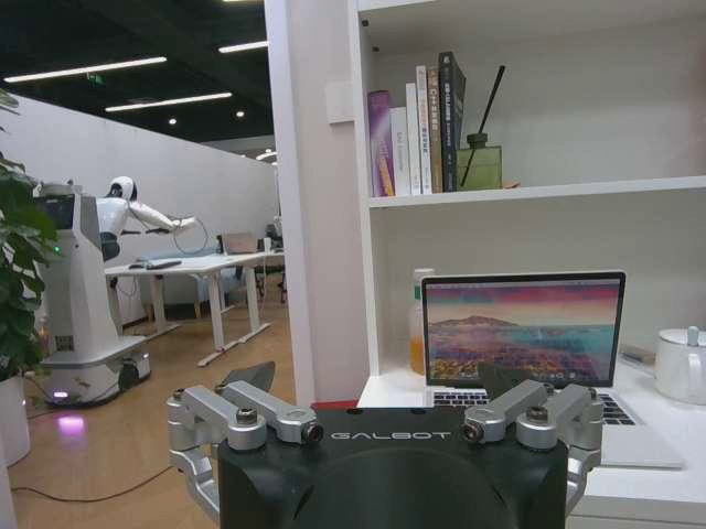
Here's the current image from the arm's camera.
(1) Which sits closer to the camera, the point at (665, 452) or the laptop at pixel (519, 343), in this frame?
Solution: the point at (665, 452)
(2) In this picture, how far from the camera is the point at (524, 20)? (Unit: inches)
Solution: 33.0 in
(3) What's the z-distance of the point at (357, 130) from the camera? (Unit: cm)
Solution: 79.4 cm
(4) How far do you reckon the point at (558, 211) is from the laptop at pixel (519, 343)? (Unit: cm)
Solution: 42.1 cm
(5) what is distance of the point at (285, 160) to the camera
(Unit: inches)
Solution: 42.0 in
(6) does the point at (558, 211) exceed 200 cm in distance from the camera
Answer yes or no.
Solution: no
